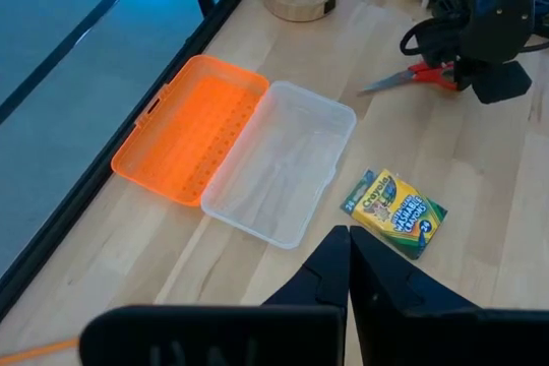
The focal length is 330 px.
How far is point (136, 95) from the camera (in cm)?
154.0
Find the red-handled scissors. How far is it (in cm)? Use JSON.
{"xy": [427, 75], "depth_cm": 52.7}
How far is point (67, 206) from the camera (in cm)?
41.3
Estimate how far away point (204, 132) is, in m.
0.478
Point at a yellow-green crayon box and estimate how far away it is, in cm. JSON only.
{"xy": [386, 204], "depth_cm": 41.3}
